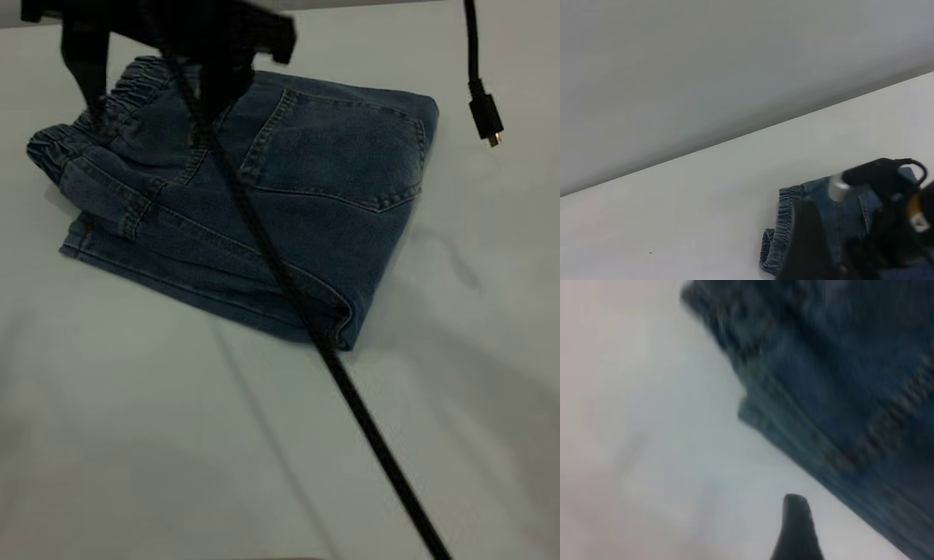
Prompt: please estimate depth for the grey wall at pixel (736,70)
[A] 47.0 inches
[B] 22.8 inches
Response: B

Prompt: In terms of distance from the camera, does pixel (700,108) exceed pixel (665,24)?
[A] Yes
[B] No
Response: A

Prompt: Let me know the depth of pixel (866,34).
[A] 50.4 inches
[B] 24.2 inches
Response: B

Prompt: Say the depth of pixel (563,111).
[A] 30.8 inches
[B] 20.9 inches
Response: B

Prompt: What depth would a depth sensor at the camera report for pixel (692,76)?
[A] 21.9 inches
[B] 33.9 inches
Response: A

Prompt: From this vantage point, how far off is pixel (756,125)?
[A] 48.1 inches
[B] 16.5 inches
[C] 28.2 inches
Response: C

